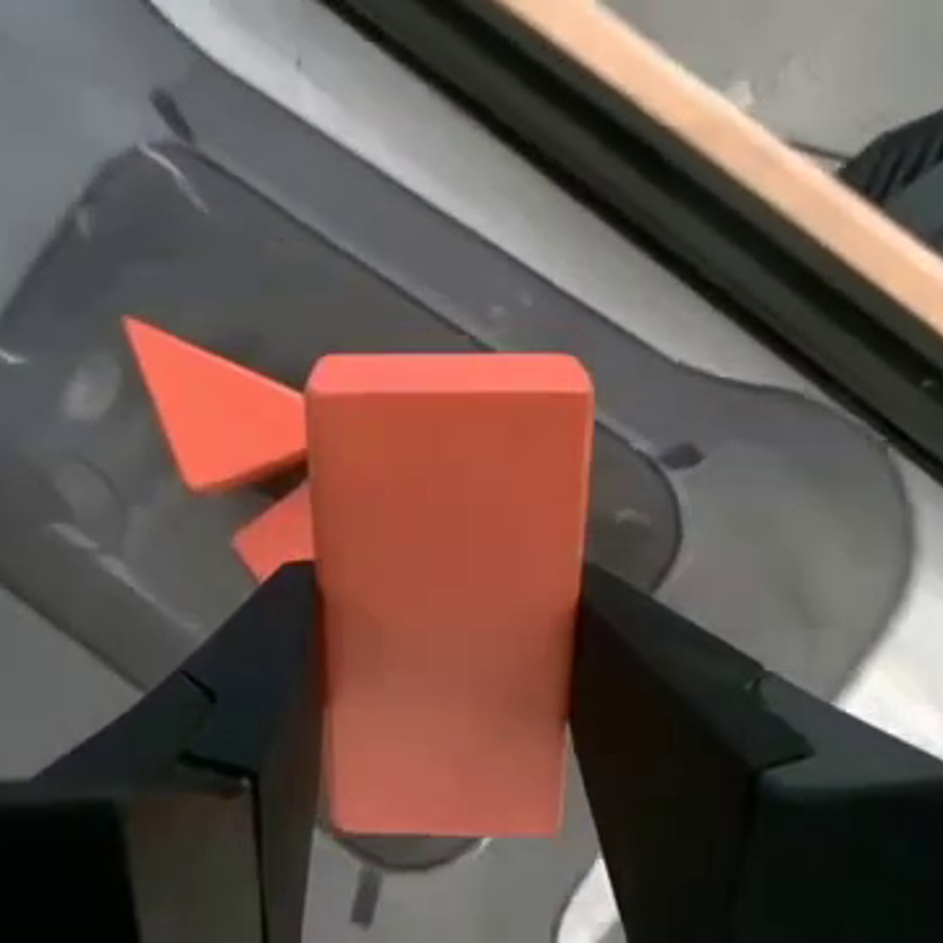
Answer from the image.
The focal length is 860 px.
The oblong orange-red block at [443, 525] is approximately 28 mm in width.
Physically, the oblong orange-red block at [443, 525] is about 58 mm in length.
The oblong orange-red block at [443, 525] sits 89 mm from the camera.
